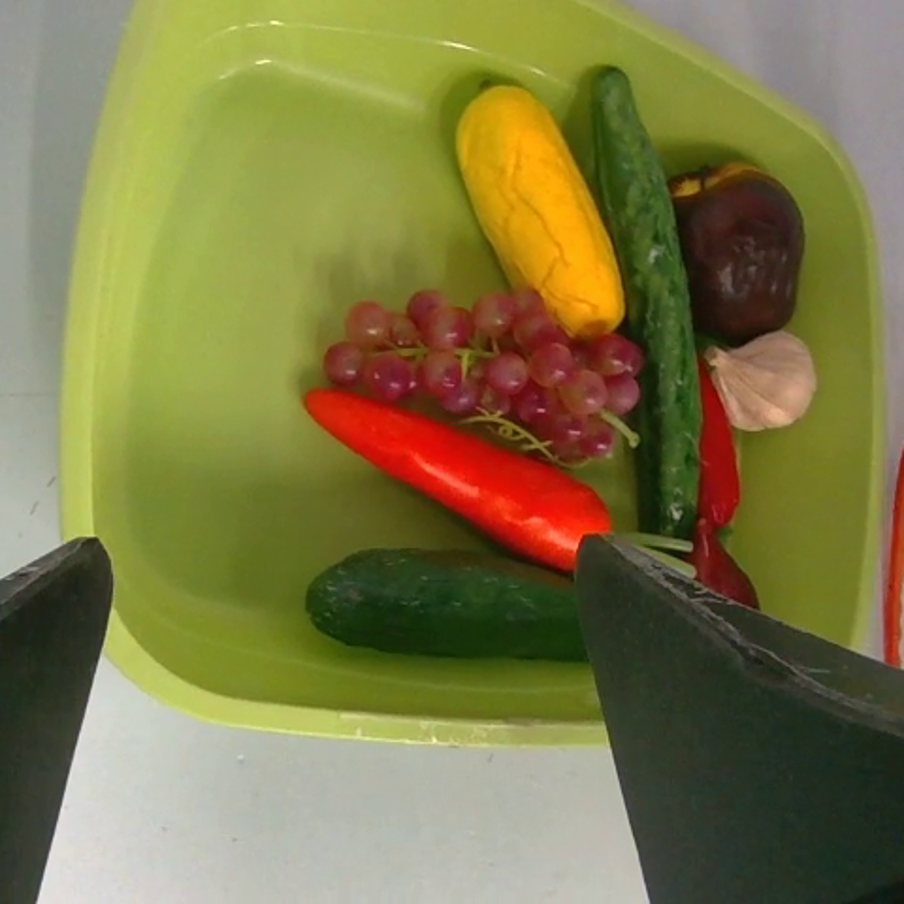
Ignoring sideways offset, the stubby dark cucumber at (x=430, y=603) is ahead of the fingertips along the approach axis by 7.2cm.
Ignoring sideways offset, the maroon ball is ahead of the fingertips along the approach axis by 22.7cm.
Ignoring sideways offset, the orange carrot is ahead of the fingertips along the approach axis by 12.5cm.
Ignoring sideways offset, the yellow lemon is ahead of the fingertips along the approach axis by 21.9cm.
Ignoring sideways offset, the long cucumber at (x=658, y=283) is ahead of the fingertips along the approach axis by 20.6cm.
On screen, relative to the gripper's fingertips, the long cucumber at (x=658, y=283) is higher.
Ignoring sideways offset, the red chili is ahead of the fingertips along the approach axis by 17.1cm.
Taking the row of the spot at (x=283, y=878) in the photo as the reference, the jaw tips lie above it.
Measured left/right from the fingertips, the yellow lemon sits 8.3cm right.
